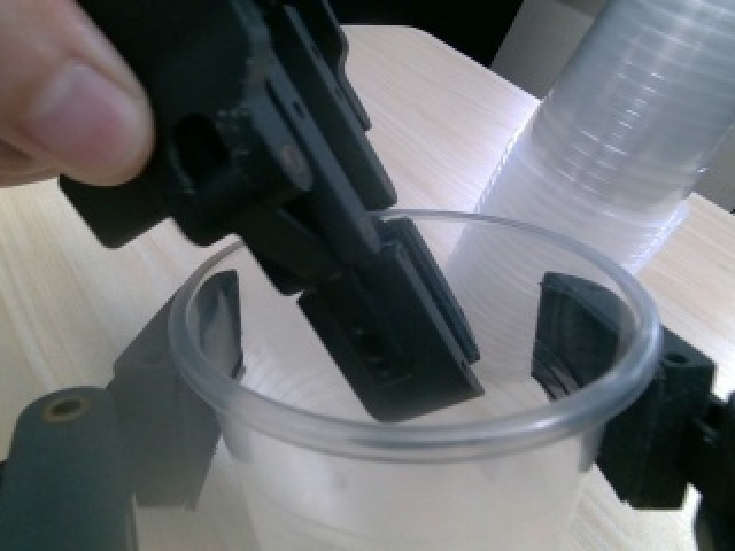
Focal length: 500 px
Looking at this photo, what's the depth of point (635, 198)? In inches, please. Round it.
~7in
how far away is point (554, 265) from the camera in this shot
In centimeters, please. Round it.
~11cm
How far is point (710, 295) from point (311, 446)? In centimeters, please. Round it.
~36cm
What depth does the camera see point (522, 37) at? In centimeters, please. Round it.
~158cm
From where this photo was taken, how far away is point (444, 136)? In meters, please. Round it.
~0.41m
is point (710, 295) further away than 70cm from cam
no
